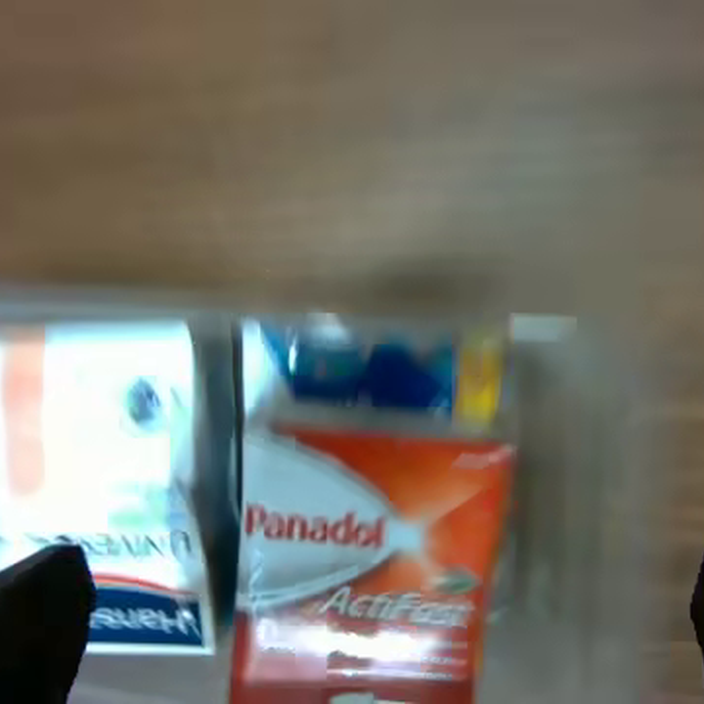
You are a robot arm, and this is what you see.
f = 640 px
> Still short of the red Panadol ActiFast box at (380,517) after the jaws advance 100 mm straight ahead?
No.
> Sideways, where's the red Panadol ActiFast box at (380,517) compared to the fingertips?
1 mm left.
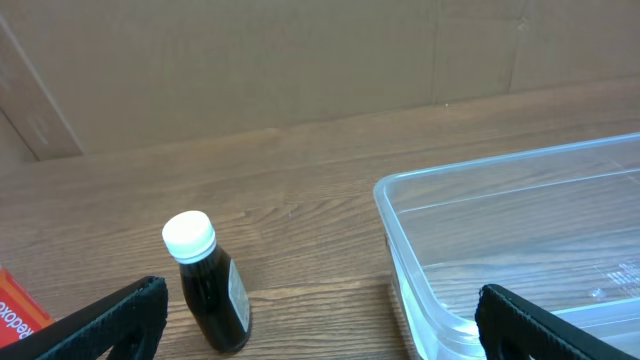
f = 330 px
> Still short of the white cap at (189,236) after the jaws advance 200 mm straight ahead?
No.
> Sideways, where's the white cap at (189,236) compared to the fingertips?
81 mm left.
